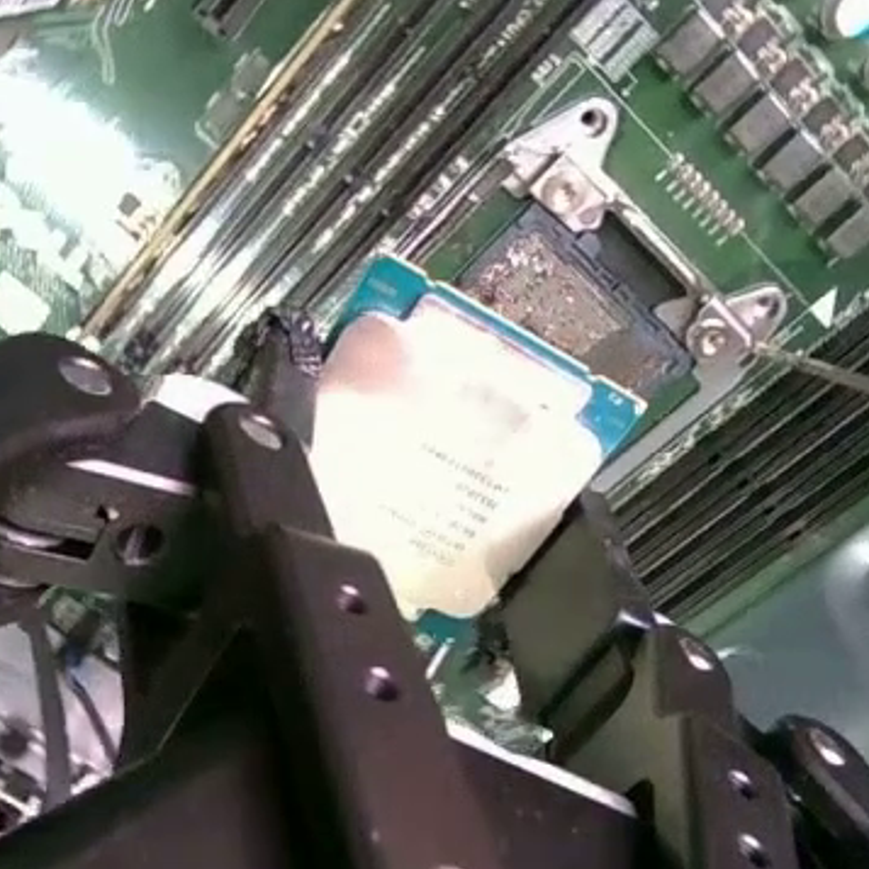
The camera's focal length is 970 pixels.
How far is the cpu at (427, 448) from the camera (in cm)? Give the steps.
Actual size ≈ 4.3 cm
Edge pixels: (320, 382), (553, 525)
Size in the image = √((553 - 320)² + (525 - 382)²) = 273 px
Depth = focal length · actual size / size in the image = 970 · 4.3 / 273 = 15.3 cm
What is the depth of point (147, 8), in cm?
18.8
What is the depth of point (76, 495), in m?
0.10
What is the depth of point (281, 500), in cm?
10.4
